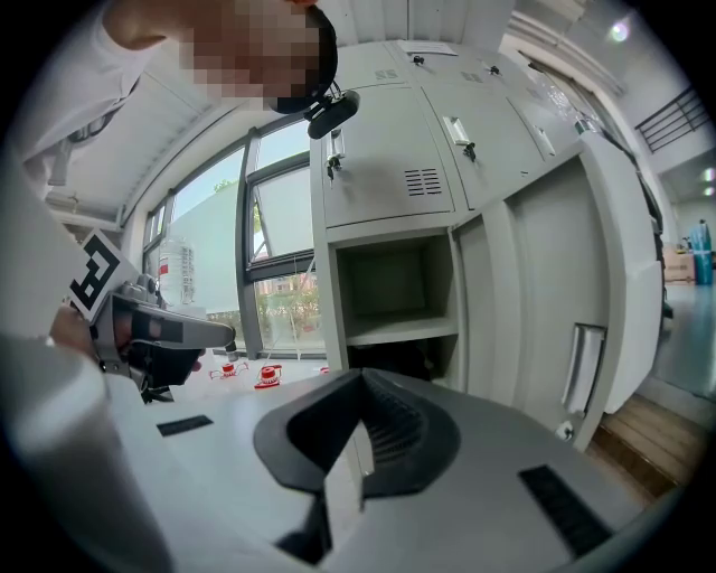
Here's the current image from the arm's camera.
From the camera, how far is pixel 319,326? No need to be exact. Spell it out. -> one thousand one hundred sixty-six millimetres
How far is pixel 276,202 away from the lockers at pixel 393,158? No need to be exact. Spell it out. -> one thousand two hundred fifty-two millimetres
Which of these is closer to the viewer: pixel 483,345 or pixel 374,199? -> pixel 483,345
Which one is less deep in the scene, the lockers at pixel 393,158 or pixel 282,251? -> the lockers at pixel 393,158
